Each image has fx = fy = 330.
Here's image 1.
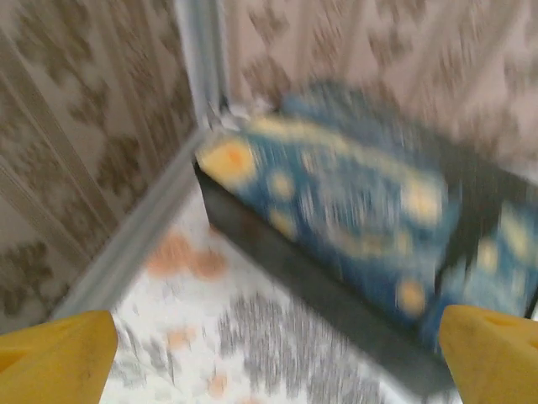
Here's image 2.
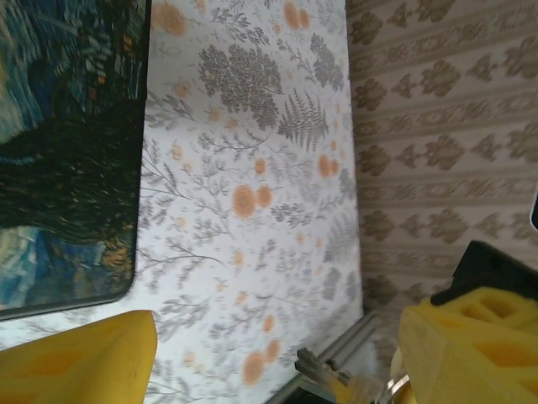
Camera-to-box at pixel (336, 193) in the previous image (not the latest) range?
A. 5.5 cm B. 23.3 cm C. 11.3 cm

B.

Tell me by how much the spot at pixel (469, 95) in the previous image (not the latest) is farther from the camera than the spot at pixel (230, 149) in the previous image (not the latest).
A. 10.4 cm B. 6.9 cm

A.

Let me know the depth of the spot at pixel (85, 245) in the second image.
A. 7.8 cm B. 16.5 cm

B.

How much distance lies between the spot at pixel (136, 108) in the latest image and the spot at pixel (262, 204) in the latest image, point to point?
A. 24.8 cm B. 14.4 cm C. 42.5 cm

A.

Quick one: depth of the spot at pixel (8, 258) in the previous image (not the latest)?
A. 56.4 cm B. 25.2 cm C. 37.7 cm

B.

